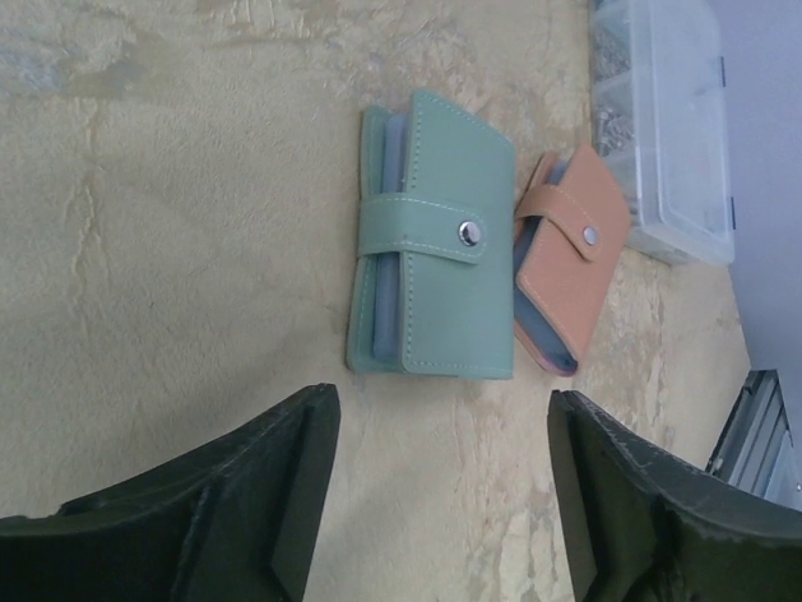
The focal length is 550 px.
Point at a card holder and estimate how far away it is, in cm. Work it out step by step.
Location: (430, 305)
Endpoints: (428, 374), (443, 99)
Size in pixels = √((443 − 428)² + (374 − 99)²) = 275 px
Physical size ≈ 10.5 cm
Depth = focal length × physical size ÷ size in pixels = 550 × 10.5 ÷ 275 = 21.0 cm
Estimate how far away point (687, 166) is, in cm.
36.1
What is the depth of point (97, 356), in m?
0.143
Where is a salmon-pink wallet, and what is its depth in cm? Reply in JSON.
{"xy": [573, 222], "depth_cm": 26.9}
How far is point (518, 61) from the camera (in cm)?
30.1
